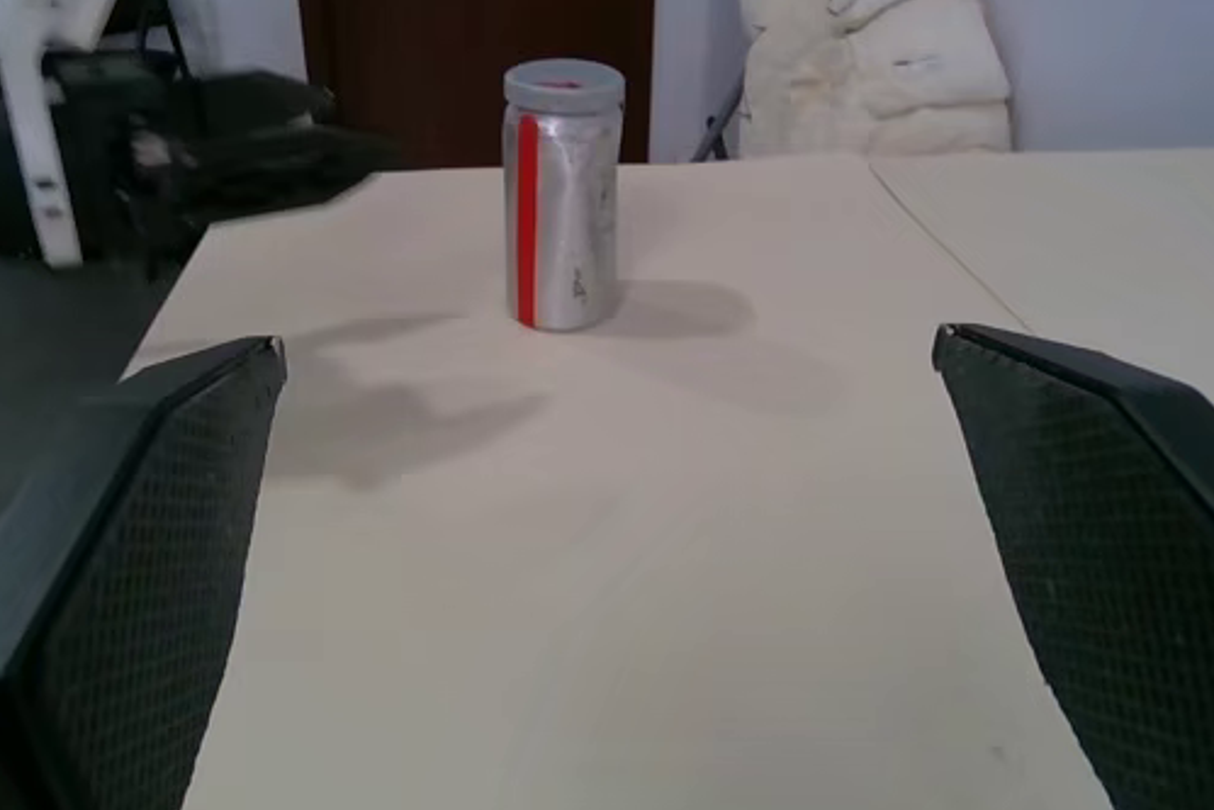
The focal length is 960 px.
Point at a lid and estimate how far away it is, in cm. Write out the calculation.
Pixel: (543, 86)
Endpoints: (507, 86), (624, 86)
Size in the image = 624 - 507 = 117 px
Physical size: about 4.8 cm
Depth = focal length * physical size / size in the image = 960 * 4.8 / 117 = 39.4 cm
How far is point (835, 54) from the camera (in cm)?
103.9
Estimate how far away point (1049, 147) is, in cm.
95.1
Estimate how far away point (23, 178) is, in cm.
28.6
